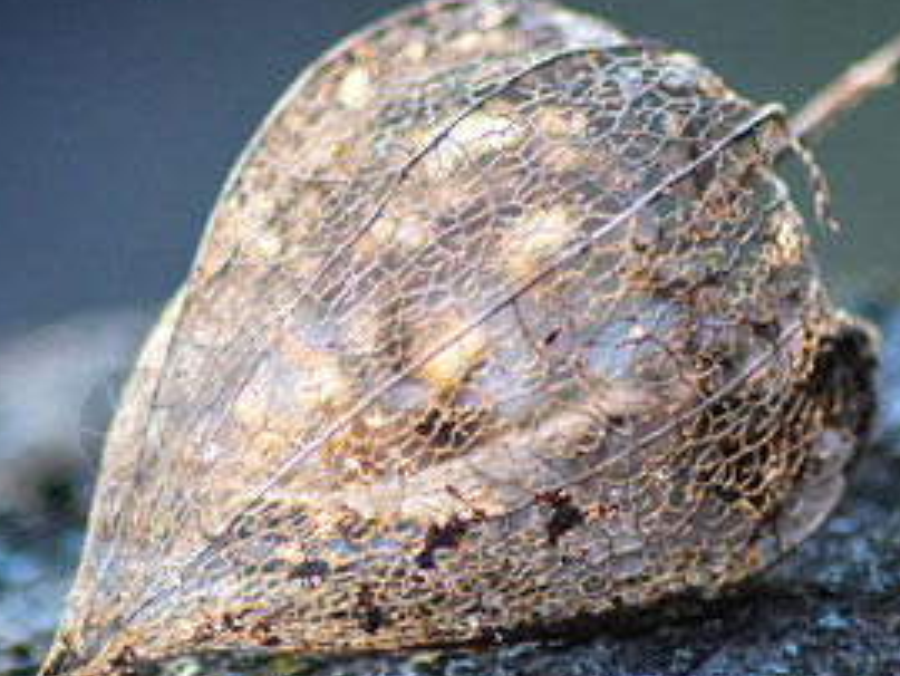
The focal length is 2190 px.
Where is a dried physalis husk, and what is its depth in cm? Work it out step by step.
Position in the image: (470, 359)
Edge pixels: (41, 674), (777, 185)
Size in the image = sqrt((777 - 41)**2 + (674 - 185)**2) = 884 px
Physical size ~ 4.5 cm
Distance from the camera = focal length * physical size / size in the image = 2190 * 4.5 / 884 = 11.1 cm
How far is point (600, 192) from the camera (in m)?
0.11
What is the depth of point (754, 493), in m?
0.11
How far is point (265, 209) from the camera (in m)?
0.12
